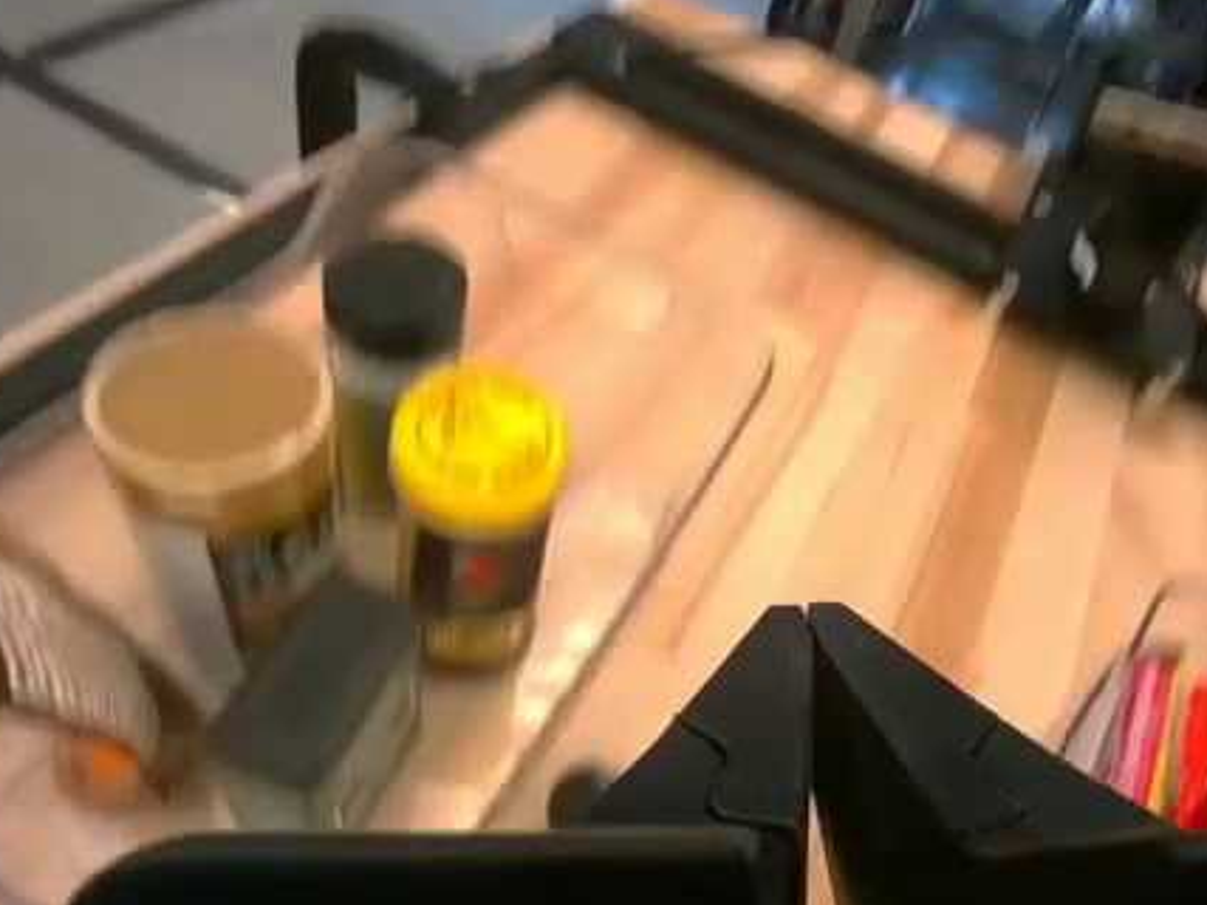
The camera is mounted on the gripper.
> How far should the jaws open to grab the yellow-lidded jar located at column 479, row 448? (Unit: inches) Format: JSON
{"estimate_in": 1.5}
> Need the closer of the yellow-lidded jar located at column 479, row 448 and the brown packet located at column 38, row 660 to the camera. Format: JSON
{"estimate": "brown packet"}
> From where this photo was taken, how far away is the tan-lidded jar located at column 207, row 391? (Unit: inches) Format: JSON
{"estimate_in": 9.3}
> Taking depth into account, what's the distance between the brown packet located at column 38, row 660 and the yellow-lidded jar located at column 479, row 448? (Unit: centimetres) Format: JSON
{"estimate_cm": 10.9}
